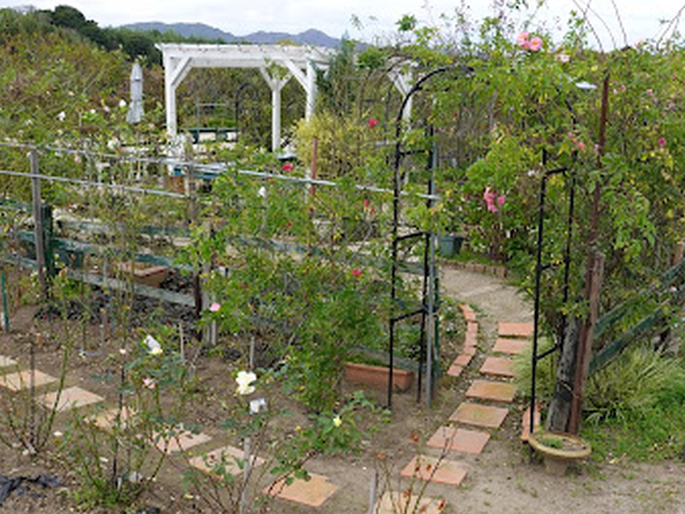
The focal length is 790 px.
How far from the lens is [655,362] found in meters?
4.68

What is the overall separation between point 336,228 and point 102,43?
74.7 feet

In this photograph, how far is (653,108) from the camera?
3.95m

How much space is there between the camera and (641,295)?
4278 mm

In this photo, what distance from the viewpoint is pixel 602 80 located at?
3833 mm

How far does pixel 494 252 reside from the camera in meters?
7.91

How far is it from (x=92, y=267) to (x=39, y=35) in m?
14.9

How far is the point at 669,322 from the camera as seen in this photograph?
482 cm

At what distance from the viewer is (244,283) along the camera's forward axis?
4.31m

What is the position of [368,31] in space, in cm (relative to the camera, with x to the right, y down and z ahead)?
(41, -337, 1180)

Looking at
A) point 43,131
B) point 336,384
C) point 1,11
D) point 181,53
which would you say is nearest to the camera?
point 336,384

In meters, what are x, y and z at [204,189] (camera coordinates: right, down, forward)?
(-1.15, -0.56, 6.68)

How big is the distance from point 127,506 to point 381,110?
8888 mm

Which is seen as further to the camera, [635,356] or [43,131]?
[43,131]

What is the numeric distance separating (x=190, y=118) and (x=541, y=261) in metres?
14.1

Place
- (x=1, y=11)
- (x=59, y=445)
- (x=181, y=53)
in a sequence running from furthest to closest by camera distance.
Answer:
1. (x=1, y=11)
2. (x=181, y=53)
3. (x=59, y=445)

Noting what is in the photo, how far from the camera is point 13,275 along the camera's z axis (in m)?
6.54

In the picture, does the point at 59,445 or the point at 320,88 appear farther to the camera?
the point at 320,88

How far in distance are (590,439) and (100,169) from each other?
3738mm

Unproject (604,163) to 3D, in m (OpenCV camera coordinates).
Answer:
(1.27, -0.45, 3.76)

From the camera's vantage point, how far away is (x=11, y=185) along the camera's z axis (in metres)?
6.62

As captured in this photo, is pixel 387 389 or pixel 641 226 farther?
pixel 387 389

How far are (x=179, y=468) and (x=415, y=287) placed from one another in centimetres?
175
